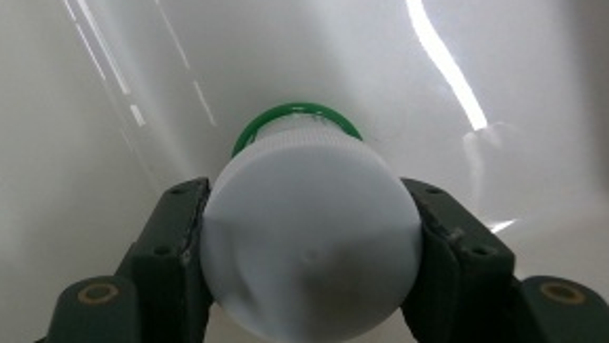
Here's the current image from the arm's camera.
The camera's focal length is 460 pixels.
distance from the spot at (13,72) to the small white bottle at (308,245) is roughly 3.2 inches
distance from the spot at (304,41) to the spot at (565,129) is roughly 3.3 inches
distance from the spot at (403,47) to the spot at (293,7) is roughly 1.4 inches
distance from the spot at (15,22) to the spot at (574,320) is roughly 5.1 inches
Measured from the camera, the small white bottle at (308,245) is 3.0 inches away.
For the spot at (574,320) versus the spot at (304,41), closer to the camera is the spot at (574,320).
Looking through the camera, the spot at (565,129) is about 5.8 inches away.
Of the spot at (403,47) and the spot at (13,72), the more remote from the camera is the spot at (403,47).
